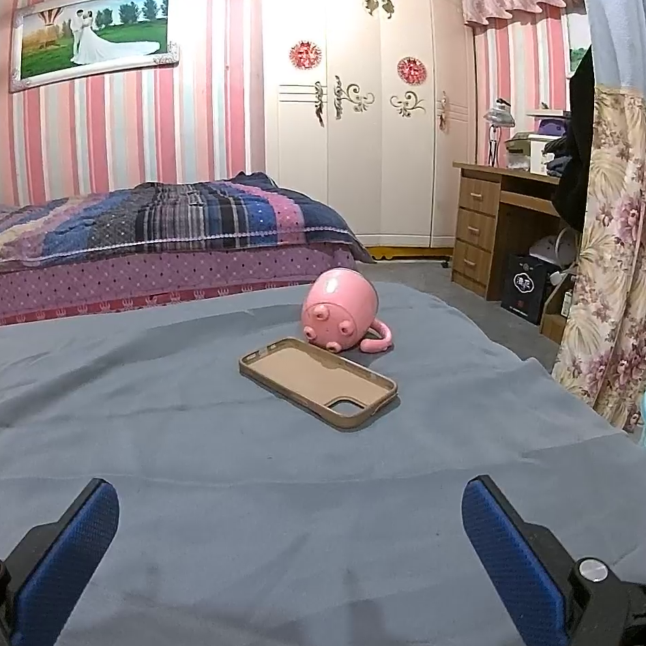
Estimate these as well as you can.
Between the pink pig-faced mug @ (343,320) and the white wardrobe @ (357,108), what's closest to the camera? That would be the pink pig-faced mug.
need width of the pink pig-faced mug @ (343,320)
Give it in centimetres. Best guess: 8.8 centimetres.
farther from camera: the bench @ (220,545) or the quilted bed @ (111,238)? The quilted bed sits farther back.
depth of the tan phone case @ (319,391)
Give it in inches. I'd say 14.8 inches.
